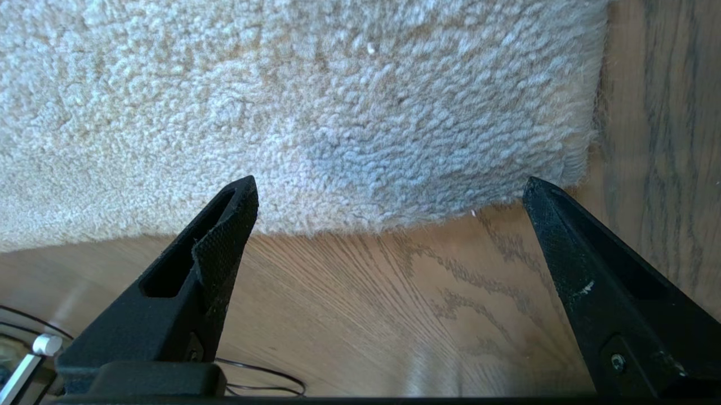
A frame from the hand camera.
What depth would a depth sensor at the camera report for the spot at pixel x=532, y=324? 0.29 m.
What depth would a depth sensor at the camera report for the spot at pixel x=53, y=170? 0.20 m.
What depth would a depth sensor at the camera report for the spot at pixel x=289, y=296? 0.34 m.
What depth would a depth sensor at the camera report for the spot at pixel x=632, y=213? 0.17 m.
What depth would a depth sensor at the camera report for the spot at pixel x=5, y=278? 0.44 m.
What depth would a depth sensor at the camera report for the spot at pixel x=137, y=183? 0.20 m.
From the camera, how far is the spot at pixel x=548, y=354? 0.34 m.
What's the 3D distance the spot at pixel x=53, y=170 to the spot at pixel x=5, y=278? 0.37 m.
